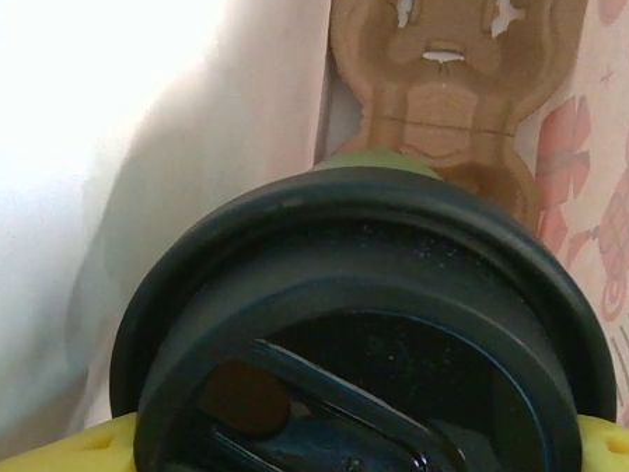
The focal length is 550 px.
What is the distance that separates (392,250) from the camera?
0.248 feet

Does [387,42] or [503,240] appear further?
[387,42]

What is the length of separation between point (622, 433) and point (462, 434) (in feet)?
0.086

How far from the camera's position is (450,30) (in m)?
0.251

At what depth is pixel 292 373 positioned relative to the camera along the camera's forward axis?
74 mm

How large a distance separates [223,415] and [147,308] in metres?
0.021

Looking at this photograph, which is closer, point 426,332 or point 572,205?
point 426,332

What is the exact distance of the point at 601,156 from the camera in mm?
189

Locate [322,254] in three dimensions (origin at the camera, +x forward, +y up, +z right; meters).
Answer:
(0.075, -0.003, 0.001)

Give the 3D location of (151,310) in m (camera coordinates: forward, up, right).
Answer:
(0.088, -0.012, -0.025)

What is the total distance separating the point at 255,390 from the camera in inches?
3.09

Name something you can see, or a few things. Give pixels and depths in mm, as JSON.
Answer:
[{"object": "takeout coffee", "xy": [360, 391], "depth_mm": 75}]

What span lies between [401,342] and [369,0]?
20.2cm

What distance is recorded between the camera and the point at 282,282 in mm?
71

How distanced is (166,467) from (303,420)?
0.068 ft

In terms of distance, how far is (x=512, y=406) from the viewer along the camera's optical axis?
73 mm

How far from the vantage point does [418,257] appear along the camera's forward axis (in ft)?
0.246

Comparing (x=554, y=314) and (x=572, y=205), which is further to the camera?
(x=572, y=205)
